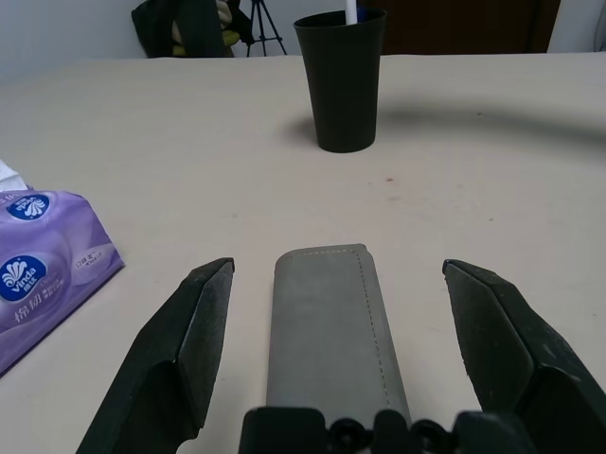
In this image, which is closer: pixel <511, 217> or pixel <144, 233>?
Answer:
Pixel <511, 217>.
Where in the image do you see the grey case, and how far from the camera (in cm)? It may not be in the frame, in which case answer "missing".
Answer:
<327, 332>, 17.3 cm
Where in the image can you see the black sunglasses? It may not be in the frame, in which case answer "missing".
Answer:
missing
